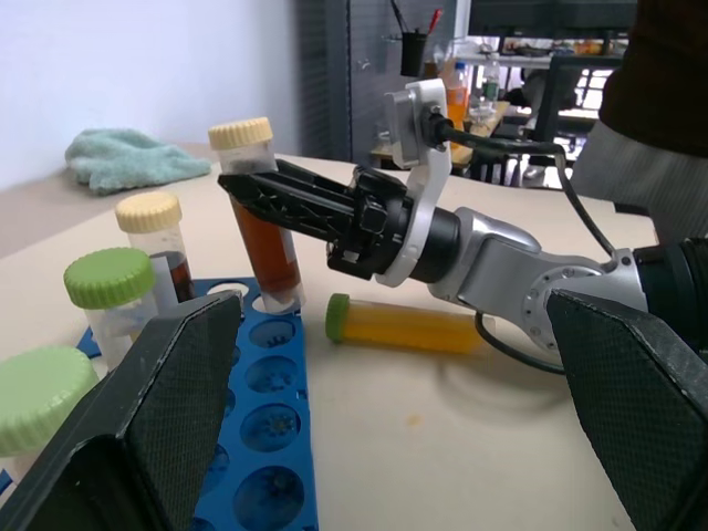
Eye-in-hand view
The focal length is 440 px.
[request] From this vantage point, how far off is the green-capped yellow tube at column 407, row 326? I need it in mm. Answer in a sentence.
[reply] That's 303 mm.
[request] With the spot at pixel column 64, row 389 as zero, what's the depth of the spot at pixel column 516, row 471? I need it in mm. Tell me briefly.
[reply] By about 100 mm.
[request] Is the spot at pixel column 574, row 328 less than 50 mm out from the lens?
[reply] no
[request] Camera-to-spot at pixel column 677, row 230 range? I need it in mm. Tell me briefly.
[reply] About 686 mm.
